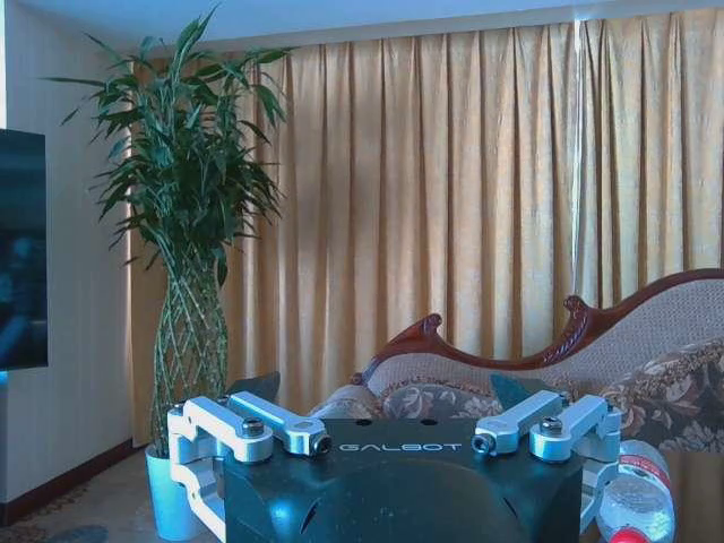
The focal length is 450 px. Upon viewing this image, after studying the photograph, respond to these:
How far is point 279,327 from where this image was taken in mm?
2539

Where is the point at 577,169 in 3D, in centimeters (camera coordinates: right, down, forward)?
(109.4, -56.0, 228.0)

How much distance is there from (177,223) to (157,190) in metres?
0.15

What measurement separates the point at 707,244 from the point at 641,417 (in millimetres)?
1289

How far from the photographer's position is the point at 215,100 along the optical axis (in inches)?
76.53

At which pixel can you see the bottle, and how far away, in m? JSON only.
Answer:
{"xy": [636, 500], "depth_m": 0.409}

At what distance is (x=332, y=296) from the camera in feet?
8.29

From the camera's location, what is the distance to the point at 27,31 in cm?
202.9

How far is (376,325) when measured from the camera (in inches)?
97.86

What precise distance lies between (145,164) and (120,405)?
1580mm

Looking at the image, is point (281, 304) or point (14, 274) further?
point (281, 304)

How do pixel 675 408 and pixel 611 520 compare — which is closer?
pixel 611 520

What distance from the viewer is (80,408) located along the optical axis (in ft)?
7.62

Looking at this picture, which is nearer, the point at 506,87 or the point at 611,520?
the point at 611,520

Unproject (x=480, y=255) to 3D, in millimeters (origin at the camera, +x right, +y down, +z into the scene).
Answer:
(613, -122, 2361)

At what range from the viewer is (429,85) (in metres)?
2.42

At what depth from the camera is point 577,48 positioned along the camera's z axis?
2.29m

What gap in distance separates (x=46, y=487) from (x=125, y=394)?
0.62 meters
